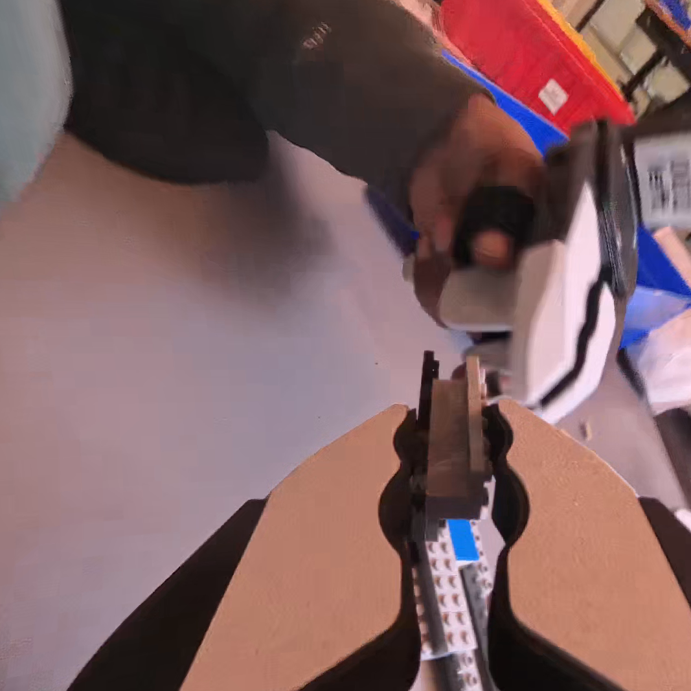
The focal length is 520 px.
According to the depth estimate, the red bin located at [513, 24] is 0.817 m from the camera.
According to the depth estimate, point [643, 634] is 0.057 m from the camera.
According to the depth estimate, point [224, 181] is 0.343 m from the camera.
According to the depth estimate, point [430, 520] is 0.116 m from the camera.
